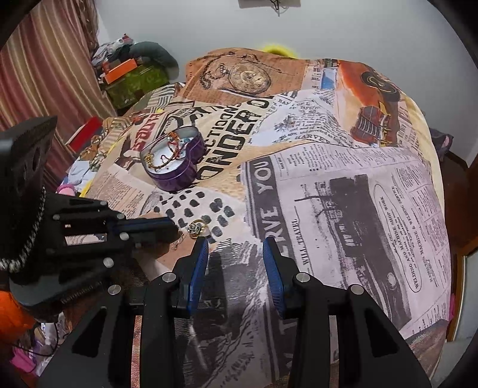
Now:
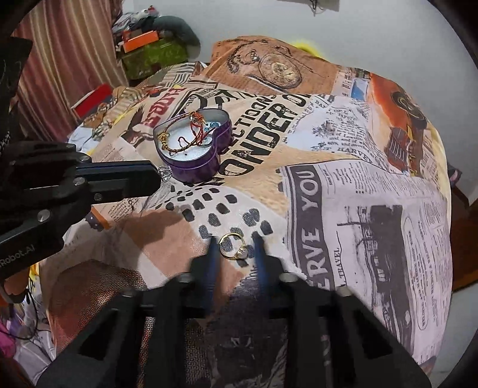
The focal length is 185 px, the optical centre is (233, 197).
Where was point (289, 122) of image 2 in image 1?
[253, 125]
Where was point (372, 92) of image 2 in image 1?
[341, 79]
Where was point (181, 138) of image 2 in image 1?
[162, 156]
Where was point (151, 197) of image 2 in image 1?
[145, 207]
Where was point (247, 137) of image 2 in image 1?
[218, 145]
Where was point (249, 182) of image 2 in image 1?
[215, 180]
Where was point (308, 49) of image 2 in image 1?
[279, 50]
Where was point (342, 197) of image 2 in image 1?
[297, 177]
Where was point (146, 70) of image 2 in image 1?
[131, 98]
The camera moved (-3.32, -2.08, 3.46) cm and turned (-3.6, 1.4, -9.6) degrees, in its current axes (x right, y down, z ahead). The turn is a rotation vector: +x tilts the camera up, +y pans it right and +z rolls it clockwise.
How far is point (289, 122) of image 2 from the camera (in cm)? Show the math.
Same point in image 1: (253, 125)
Lens distortion: too large to triangulate
Depth ≈ 23.6 cm
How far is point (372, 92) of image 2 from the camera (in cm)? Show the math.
Same point in image 1: (341, 79)
Lens distortion: too large to triangulate
Depth ≈ 39.3 cm
